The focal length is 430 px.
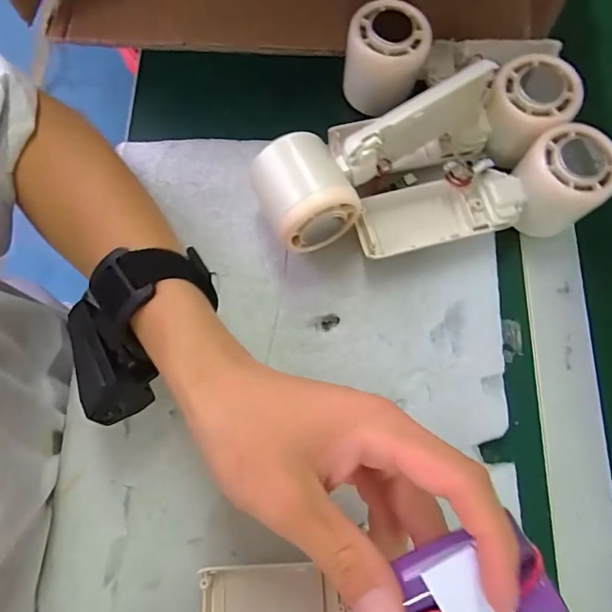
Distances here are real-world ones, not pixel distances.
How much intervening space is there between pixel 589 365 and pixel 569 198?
112 millimetres

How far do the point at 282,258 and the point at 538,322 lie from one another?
0.608 feet

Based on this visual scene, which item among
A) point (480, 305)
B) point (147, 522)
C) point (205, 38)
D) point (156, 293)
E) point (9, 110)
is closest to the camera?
point (156, 293)

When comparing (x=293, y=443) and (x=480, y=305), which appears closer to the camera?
(x=293, y=443)

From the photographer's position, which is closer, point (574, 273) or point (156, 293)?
point (156, 293)

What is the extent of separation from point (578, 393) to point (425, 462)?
0.196 metres

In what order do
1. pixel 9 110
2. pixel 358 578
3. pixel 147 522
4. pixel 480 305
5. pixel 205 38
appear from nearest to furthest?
1. pixel 358 578
2. pixel 9 110
3. pixel 147 522
4. pixel 480 305
5. pixel 205 38

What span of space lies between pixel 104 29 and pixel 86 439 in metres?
0.319

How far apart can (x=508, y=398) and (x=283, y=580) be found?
0.587ft

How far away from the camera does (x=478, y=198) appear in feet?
0.956

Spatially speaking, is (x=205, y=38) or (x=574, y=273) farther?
(x=205, y=38)

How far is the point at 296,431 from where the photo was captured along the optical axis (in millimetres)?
158

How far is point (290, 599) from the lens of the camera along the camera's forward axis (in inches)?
8.69

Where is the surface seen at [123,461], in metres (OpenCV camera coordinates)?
(-0.112, 0.096, 0.262)

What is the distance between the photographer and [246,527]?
0.828ft

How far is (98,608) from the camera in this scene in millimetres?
236

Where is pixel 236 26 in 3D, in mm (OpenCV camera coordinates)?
(-56, -226, 358)

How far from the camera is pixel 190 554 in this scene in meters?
0.247

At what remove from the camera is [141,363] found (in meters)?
0.226

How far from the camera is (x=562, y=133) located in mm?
273

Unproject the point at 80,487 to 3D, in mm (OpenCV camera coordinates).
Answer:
(-137, 111, 260)

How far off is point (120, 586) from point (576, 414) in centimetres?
30.2

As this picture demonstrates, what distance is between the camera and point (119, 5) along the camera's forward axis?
14.54 inches
